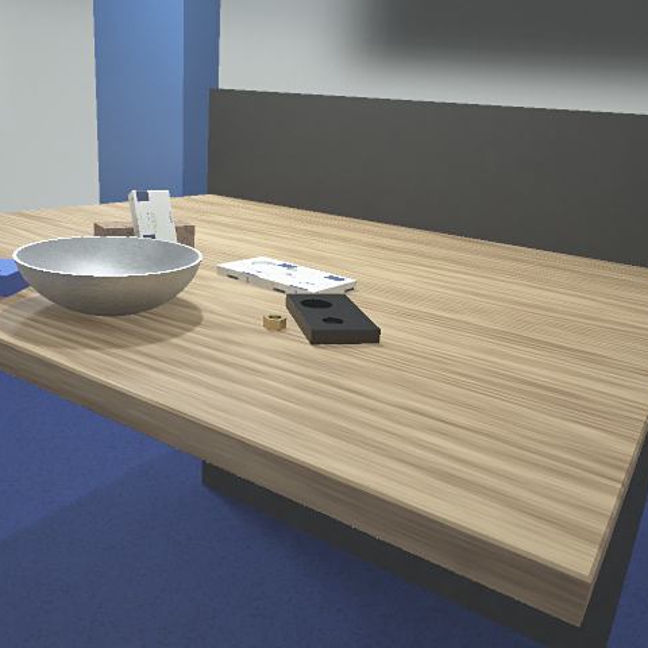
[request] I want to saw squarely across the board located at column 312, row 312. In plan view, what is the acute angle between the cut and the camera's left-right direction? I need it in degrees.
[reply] approximately 16 degrees
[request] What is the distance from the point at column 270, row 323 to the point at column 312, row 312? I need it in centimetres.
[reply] approximately 4.4 cm
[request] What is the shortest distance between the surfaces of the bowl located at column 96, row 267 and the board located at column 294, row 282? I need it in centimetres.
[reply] approximately 9.3 cm
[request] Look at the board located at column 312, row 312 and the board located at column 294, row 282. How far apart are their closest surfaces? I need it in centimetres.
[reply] approximately 1.7 cm
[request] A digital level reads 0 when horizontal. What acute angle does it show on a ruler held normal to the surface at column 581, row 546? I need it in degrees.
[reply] approximately 90 degrees
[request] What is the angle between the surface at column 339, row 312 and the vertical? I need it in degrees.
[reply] approximately 88 degrees
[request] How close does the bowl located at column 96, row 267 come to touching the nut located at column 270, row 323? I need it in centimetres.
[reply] approximately 8.1 cm
